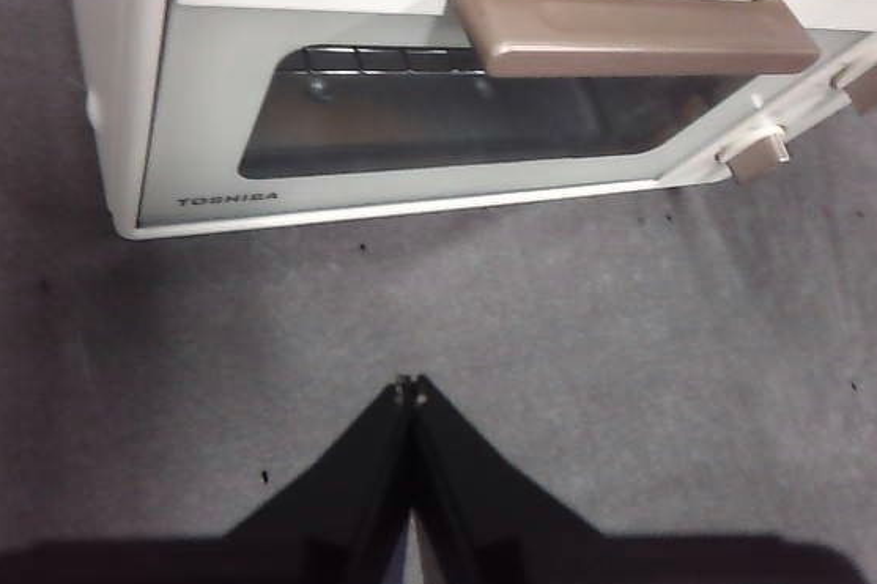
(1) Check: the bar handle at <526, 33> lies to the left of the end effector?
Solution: no
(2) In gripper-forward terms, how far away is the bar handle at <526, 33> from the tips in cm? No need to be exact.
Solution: about 10 cm
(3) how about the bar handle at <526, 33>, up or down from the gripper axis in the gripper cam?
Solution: up
